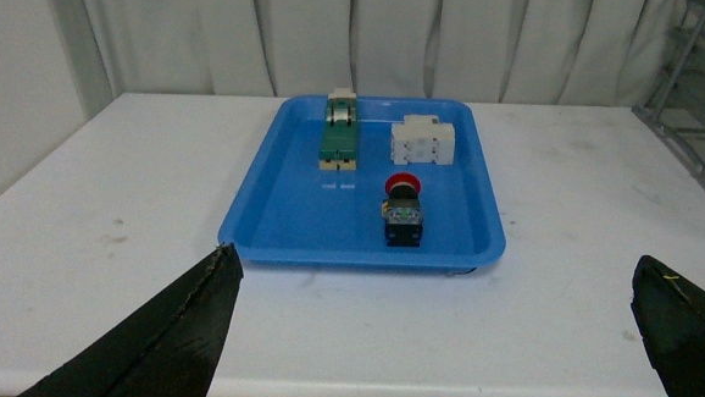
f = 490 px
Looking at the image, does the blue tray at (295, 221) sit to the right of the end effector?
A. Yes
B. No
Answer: B
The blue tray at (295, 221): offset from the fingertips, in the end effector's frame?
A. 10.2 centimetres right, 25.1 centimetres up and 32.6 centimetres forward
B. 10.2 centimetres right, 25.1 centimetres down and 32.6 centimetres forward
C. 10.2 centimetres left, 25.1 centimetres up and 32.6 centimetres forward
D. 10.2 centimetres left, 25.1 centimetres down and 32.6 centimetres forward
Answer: D
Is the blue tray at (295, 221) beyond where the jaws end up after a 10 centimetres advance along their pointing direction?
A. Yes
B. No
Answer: A
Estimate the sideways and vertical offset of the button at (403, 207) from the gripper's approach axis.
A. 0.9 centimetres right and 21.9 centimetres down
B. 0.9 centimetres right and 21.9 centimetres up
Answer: A
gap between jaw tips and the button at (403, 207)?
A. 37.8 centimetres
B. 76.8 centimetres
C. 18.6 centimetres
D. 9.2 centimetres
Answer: A
